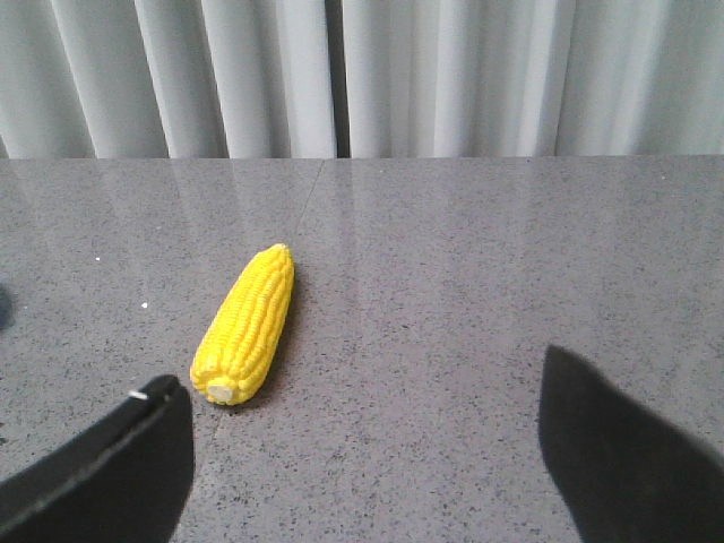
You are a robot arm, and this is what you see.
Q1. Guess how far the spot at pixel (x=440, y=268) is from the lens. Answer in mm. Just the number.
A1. 526

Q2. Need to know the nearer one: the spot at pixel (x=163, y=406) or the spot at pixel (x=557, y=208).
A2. spot at pixel (x=163, y=406)

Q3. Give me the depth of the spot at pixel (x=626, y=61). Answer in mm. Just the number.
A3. 680

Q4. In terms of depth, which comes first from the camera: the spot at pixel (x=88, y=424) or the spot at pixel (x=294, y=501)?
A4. spot at pixel (x=294, y=501)

